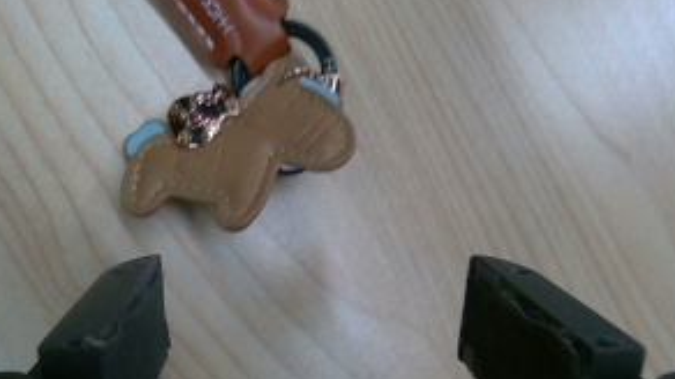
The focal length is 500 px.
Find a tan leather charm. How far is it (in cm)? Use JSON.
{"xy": [290, 130], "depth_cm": 12.0}
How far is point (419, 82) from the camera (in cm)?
14.9
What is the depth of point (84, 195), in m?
0.127
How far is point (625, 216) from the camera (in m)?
0.169
